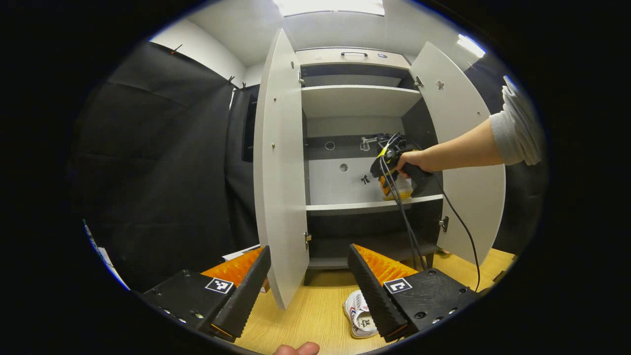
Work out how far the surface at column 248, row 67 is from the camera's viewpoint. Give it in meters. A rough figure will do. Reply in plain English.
Looks like 1.12m.
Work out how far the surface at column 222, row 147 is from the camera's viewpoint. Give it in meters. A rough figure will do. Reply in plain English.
Looks like 0.85m.
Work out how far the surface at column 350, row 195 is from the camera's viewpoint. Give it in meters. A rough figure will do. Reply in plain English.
Looks like 0.67m.
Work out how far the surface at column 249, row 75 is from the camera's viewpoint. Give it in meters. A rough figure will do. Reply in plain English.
Looks like 1.10m.
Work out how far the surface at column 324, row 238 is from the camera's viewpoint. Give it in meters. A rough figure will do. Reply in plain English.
Looks like 0.60m.
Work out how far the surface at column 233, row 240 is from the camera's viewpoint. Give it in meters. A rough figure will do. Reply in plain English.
Looks like 0.83m.
